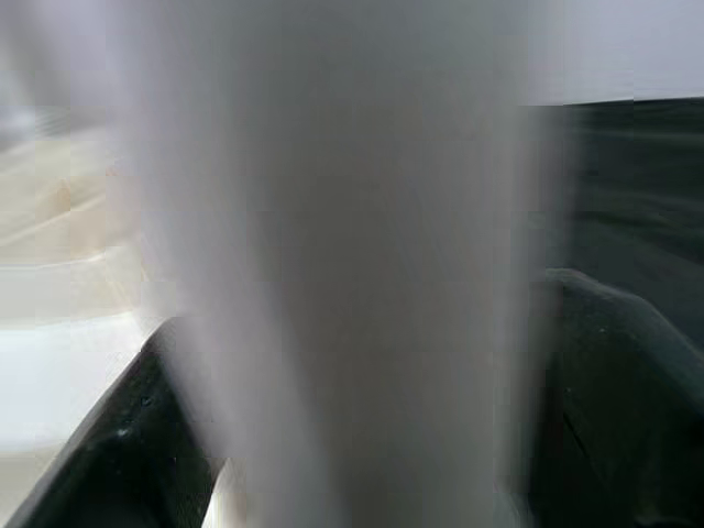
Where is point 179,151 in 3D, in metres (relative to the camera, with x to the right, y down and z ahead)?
(-0.025, -0.015, 0.064)

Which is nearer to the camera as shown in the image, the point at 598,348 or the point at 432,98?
the point at 432,98

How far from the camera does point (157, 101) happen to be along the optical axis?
84mm

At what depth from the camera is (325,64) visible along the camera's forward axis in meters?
0.04

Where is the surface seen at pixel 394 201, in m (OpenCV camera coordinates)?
(0.004, -0.006, 0.044)

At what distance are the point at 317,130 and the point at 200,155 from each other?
26 mm

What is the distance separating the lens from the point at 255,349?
0.06m

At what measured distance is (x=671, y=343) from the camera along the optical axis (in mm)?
62

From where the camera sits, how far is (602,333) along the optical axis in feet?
0.21

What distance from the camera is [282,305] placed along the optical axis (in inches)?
1.99

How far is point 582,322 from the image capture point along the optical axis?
0.215 feet

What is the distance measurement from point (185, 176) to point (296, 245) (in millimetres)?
28

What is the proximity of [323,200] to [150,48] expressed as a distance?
0.237 feet

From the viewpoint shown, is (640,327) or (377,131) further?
(640,327)

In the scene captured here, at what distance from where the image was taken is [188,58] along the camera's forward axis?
2.34 inches

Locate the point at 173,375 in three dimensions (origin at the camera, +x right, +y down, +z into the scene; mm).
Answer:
(-25, 17, 62)

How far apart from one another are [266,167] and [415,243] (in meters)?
0.02

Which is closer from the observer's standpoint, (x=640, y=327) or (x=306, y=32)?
(x=306, y=32)

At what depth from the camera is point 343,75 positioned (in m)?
0.04
